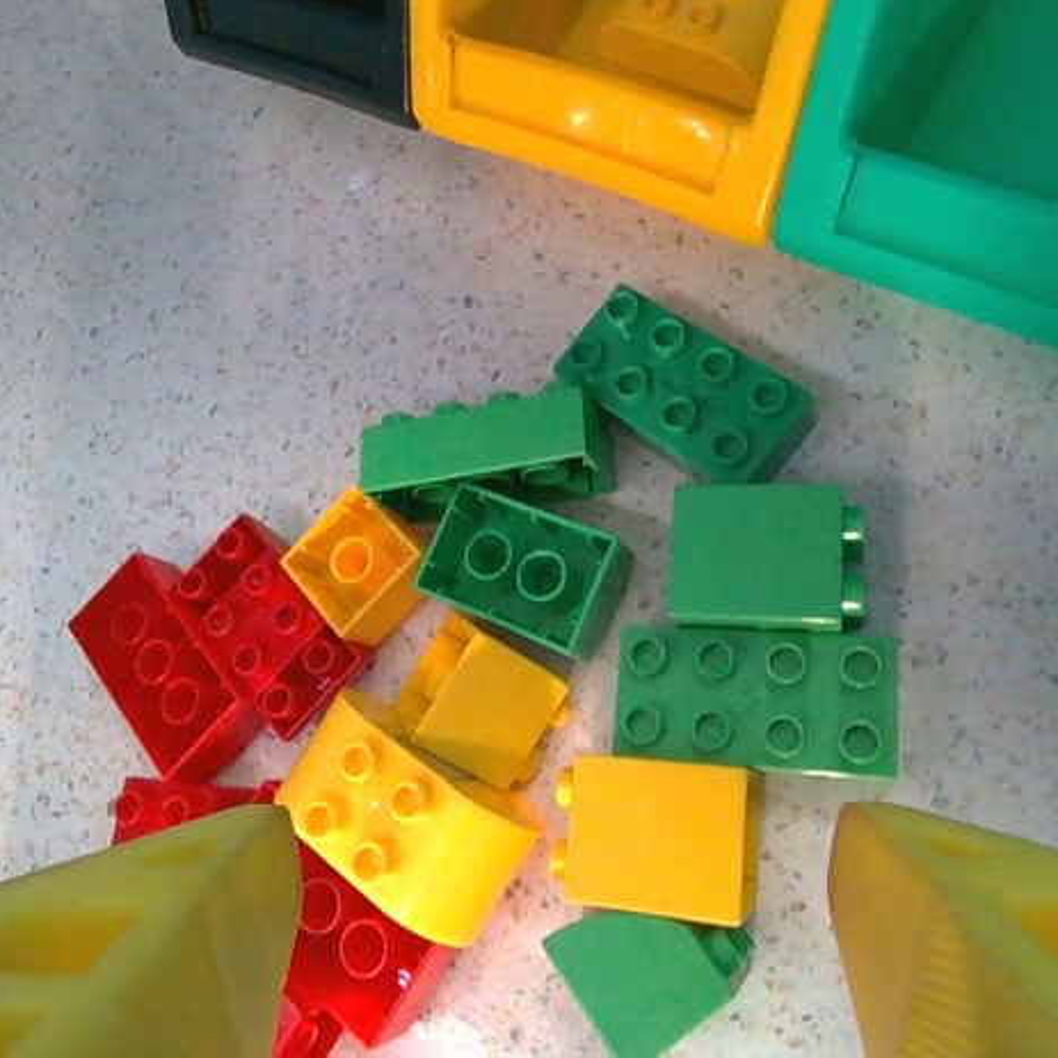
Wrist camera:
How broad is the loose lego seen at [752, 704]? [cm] Approx. 3.1cm.
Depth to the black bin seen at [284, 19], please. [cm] Approx. 29.2cm.
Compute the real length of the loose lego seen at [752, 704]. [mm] Approx. 63mm.
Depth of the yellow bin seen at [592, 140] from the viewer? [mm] Approx. 243mm.
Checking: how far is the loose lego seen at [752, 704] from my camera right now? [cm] Approx. 20.3cm.
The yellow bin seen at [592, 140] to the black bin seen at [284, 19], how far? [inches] Approx. 5.0in.
